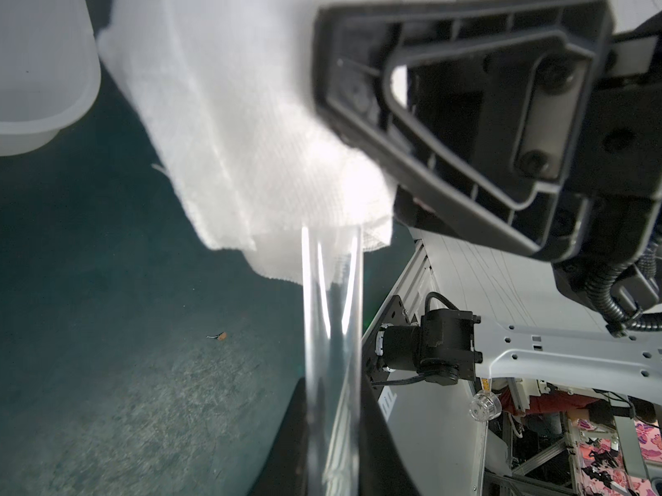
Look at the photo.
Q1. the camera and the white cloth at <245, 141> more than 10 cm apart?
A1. Nope

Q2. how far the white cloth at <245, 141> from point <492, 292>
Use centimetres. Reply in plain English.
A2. The actual distance between the white cloth at <245, 141> and point <492, 292> is close to 73.6 cm.

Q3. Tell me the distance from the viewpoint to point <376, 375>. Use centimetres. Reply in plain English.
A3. The range from the camera to point <376, 375> is 42.4 cm.

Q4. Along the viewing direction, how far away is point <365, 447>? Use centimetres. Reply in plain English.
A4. The distance between the lens and point <365, 447> is 6.7 cm.

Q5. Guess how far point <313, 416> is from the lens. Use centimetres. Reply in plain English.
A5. The z-distance from the camera to point <313, 416> is 7.7 cm.

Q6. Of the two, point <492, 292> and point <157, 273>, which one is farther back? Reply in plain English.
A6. Out of point <492, 292> and point <157, 273>, the one further from the camera is point <492, 292>.

